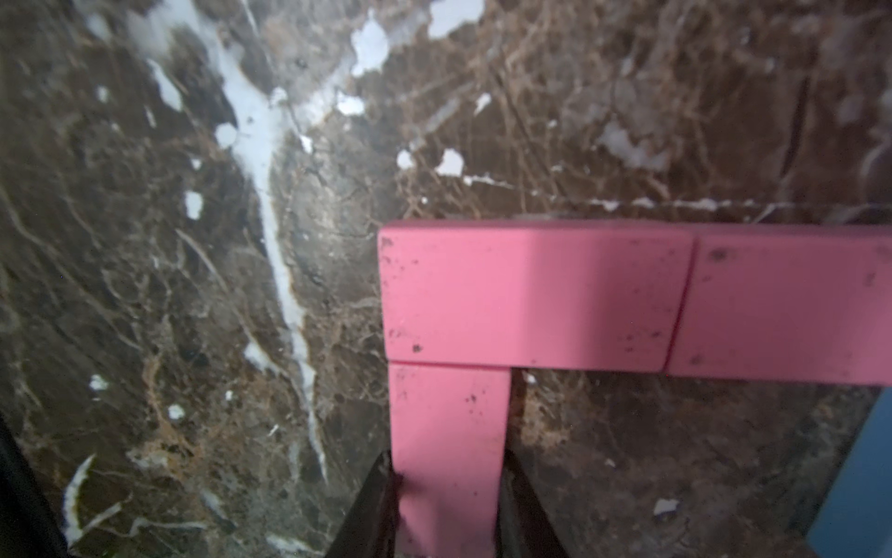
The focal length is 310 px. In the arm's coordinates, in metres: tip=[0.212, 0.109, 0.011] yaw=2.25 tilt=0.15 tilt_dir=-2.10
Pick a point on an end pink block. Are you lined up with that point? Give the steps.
End pink block: pixel (788, 305)
Spot straight below the gripper: (443, 465)
Error right in the image ≈ 0.066 m
Error up in the image ≈ 0.057 m
Image right, in the arm's axes = (cos(yaw), sin(yaw)) = (cos(2.25), sin(2.25)) = (-0.628, 0.778)
Image up, in the arm's axes = (-sin(yaw), cos(yaw)) = (-0.778, -0.628)
Move = error right * image right + error up * image up = 0.066 * (-0.628, 0.778) + 0.057 * (-0.778, -0.628) = (-0.086, 0.016) m
Goal = tip + move = (0.212, 0.109) + (-0.086, 0.016) = (0.126, 0.125) m
Distance to move = sqrt((-0.086)^2 + 0.016^2) = 0.087 m
Lined up (within 0.02 m)? 0.087 >= 0.02, so no
